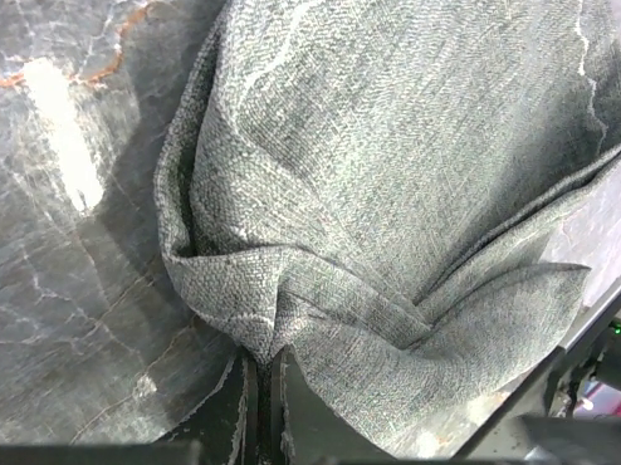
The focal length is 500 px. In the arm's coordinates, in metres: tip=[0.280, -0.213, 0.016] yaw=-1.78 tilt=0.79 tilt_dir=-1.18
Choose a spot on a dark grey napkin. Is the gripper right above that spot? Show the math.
Dark grey napkin: at (379, 153)
Going straight down, the gripper lands at: (247, 341)
Gap right in the image ≈ 0.055 m
Gap up in the image ≈ 0.051 m
Image right, in the arm's axes = (cos(yaw), sin(yaw)) = (cos(-1.78), sin(-1.78)) = (-0.208, -0.978)
Image up, in the arm's axes = (-sin(yaw), cos(yaw)) = (0.978, -0.208)
Move = gap right · image right + gap up · image up = 0.055 · (-0.208, -0.978) + 0.051 · (0.978, -0.208) = (0.038, -0.064) m
Goal = tip + move = (0.280, -0.213) + (0.038, -0.064) = (0.318, -0.277) m
Distance to move = √(0.038² + (-0.064)²) = 0.074 m
Lined up (within 0.02 m)? 0.074 ≥ 0.02, so no
